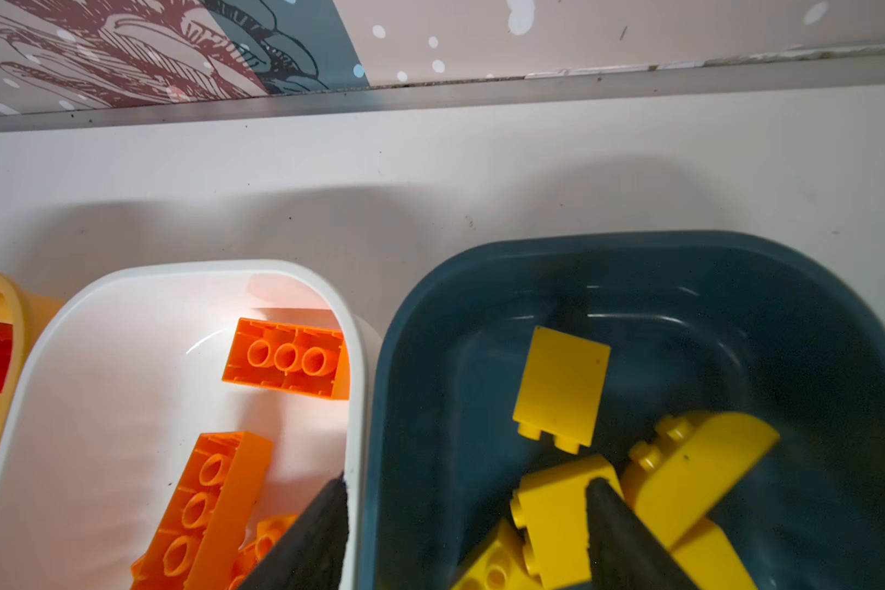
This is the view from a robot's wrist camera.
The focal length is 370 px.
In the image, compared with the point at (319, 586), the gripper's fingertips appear higher.
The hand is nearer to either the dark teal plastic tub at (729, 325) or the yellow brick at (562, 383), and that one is the yellow brick.
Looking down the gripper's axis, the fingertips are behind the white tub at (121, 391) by 9 cm.
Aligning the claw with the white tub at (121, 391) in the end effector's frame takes 18 cm to the left and 4 cm down.
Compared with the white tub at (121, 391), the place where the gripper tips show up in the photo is lower.
